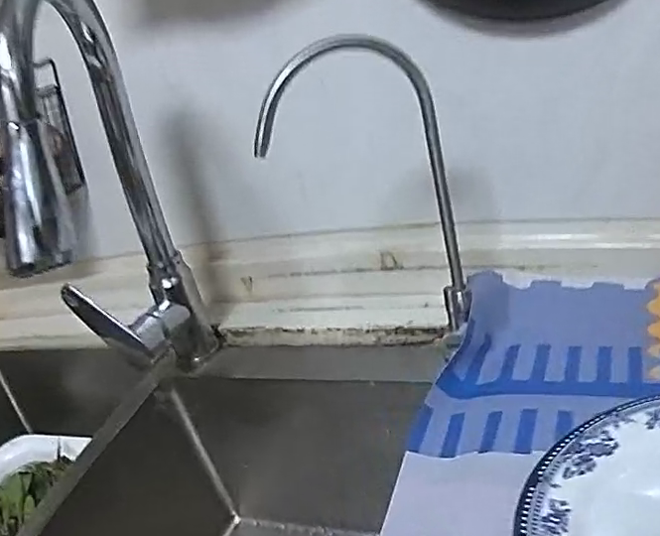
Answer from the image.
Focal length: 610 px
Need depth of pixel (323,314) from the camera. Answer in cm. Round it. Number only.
54
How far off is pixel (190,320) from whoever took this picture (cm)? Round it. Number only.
54
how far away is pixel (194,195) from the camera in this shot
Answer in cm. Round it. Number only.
60
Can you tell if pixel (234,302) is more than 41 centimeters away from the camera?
yes
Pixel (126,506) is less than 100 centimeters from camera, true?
yes
